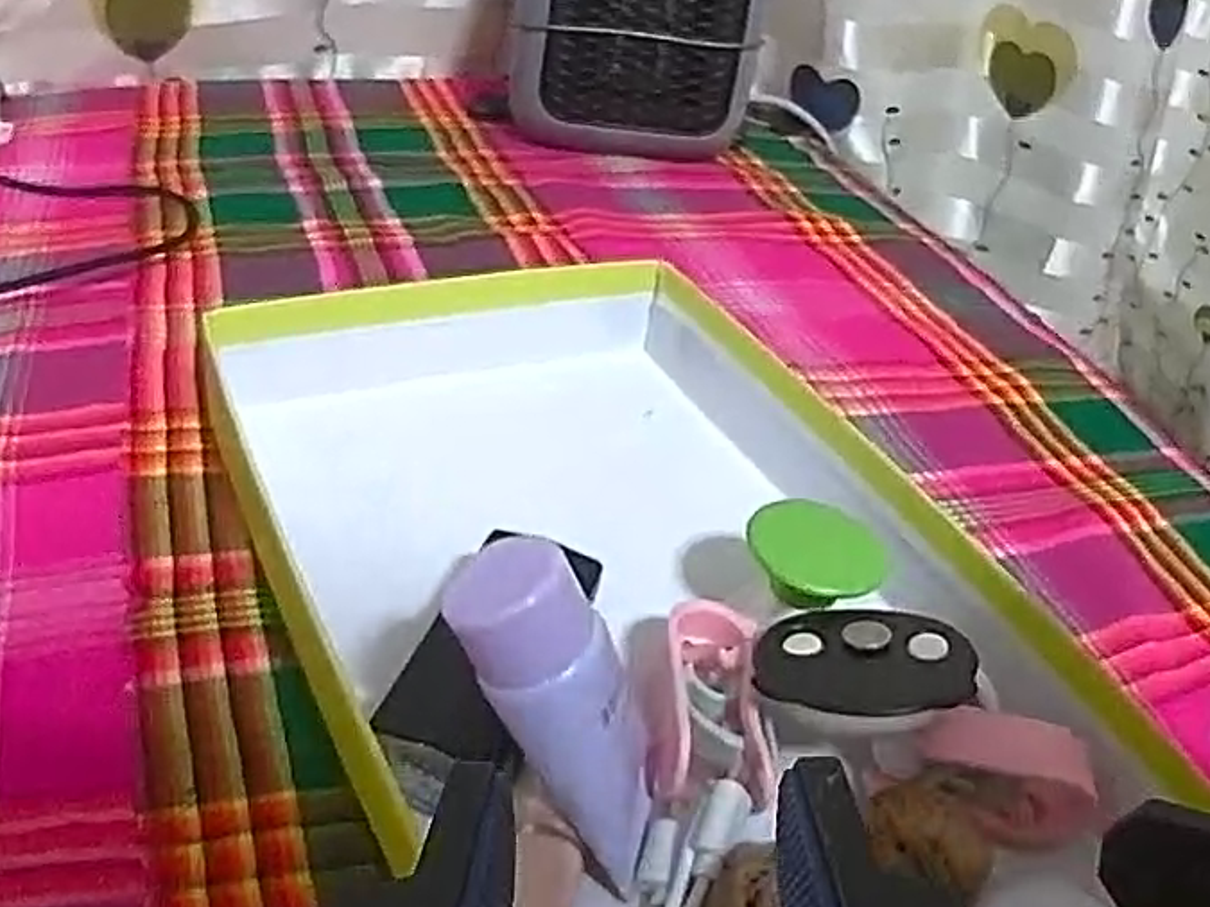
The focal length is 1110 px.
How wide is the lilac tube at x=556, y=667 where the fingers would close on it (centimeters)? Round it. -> 2 cm
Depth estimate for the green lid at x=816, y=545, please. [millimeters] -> 250 mm
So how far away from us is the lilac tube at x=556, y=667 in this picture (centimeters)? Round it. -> 18 cm
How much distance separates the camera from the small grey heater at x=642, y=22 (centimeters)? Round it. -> 48 cm
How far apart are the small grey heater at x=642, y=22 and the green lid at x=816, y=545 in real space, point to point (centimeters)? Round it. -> 33 cm
